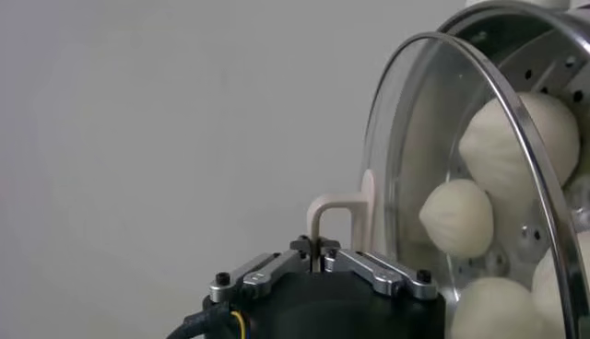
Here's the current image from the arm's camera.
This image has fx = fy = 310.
How far from the camera would you say the spot at (440, 243) is?
28.9 centimeters.
i need the depth for the spot at (515, 159)
20.0 centimeters.
From the spot at (536, 87), how far is the spot at (117, 309)?
63.9 centimeters.
